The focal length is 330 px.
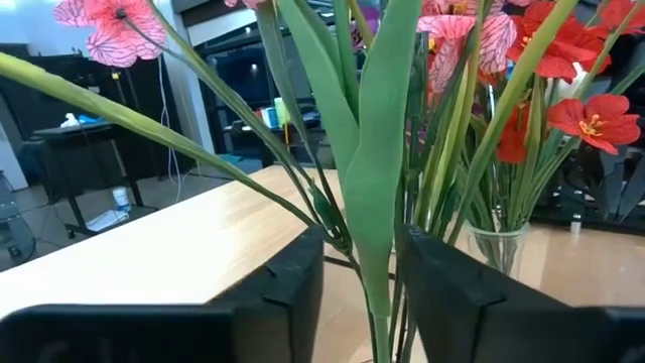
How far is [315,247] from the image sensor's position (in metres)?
0.087

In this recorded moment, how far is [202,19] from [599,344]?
4.572 meters

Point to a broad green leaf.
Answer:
(378, 213)

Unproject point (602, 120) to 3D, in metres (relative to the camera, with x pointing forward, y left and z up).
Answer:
(0.152, -0.130, 0.030)

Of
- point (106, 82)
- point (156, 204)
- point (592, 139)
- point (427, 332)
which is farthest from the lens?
point (156, 204)

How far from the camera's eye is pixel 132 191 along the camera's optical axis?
318.5 cm

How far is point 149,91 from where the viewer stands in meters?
3.562

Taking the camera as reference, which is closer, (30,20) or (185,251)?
(185,251)

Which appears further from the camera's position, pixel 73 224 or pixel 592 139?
pixel 73 224

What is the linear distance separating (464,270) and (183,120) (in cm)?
451.5

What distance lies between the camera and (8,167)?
131.47 inches

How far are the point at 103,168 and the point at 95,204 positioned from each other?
1.523 ft

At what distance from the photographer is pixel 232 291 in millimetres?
65

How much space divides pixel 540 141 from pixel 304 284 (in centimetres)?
18.4

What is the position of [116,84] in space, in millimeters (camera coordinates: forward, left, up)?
(2655, 1718, 825)

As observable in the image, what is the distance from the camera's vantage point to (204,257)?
0.566 meters

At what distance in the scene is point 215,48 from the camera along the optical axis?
3937mm

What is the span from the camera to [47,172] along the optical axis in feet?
8.812
